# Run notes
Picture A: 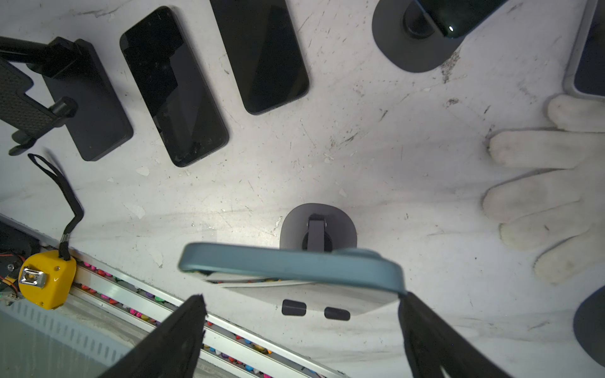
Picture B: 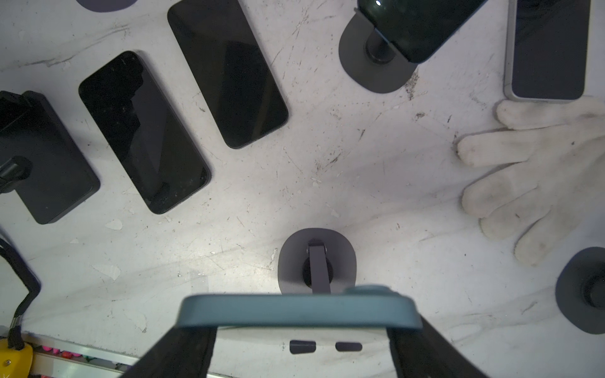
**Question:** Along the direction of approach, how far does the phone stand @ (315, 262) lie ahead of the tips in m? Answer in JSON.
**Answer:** {"value_m": 0.084}

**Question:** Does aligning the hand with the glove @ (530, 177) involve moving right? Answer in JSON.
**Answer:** {"value": true}

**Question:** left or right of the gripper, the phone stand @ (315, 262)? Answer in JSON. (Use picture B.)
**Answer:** {"value": "right"}

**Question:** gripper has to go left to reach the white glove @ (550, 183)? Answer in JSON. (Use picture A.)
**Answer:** {"value": false}

